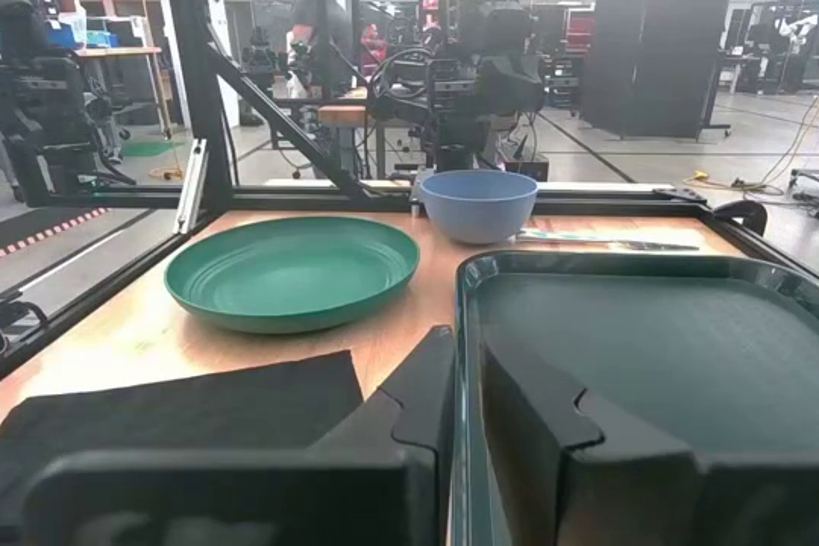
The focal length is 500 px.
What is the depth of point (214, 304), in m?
0.472
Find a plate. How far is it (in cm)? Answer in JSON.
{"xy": [290, 275], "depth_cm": 53.6}
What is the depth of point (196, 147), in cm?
70.2
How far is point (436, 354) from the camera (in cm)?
9.7
